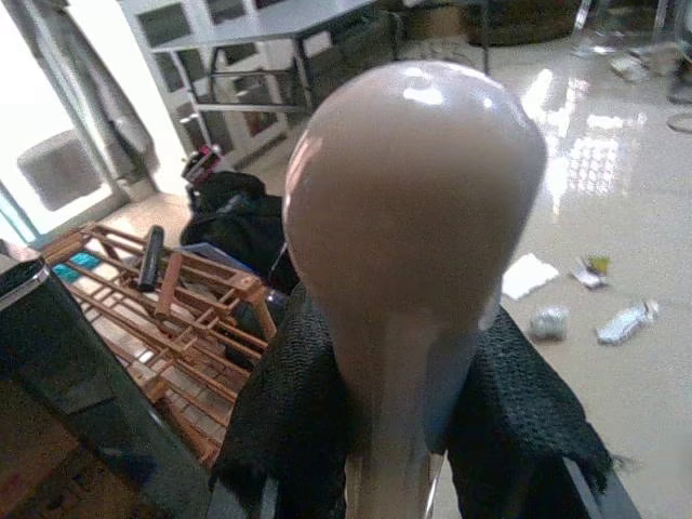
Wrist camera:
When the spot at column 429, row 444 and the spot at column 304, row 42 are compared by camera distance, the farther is the spot at column 304, row 42.
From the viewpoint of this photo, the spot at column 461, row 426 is 7.0 centimetres away.
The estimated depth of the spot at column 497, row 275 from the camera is 6.3 centimetres.
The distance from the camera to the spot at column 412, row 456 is 7.1 centimetres.
